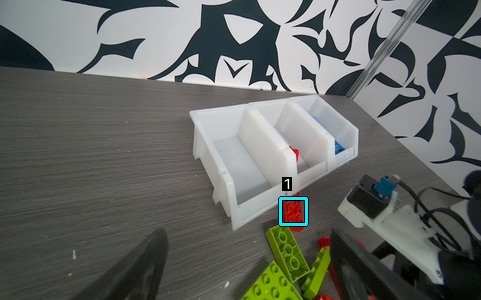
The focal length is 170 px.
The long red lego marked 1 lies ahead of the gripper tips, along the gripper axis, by 14 centimetres.
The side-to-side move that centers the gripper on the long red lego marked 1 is 8 centimetres right.
